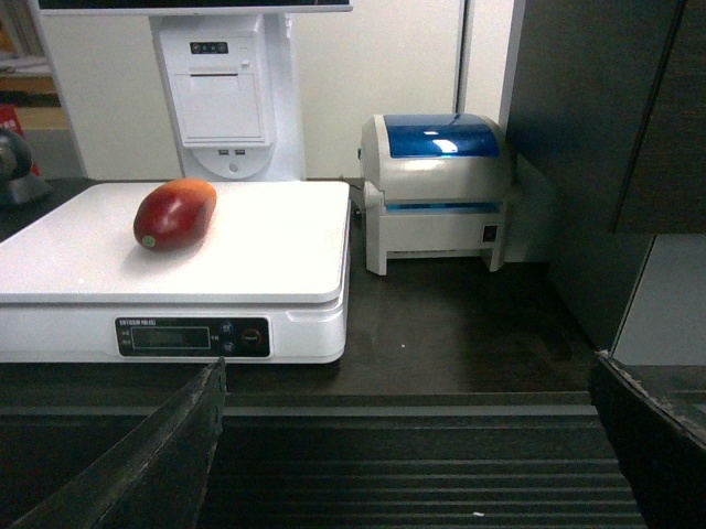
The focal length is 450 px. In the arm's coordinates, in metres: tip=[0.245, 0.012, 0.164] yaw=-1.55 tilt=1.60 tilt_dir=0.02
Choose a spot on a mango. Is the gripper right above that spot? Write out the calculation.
Mango: at (174, 215)
Spot straight below the gripper: below the picture
Gap right in the picture ~ -0.179 m
Gap up in the picture ~ 0.295 m
Picture right, in the arm's axes = (cos(yaw), sin(yaw)) = (cos(-1.55), sin(-1.55)) = (0.021, -1.000)
Picture up, in the arm's axes = (-sin(yaw), cos(yaw)) = (1.000, 0.021)
Move = gap right * picture right + gap up * picture up = -0.179 * (0.021, -1.000) + 0.295 * (1.000, 0.021) = (0.291, 0.185) m
Goal = tip + move = (0.245, 0.012) + (0.291, 0.185) = (0.536, 0.197) m
Distance to move = sqrt(0.291**2 + 0.185**2) = 0.345 m
Lined up (within 0.02 m)? 0.345 >= 0.02, so no
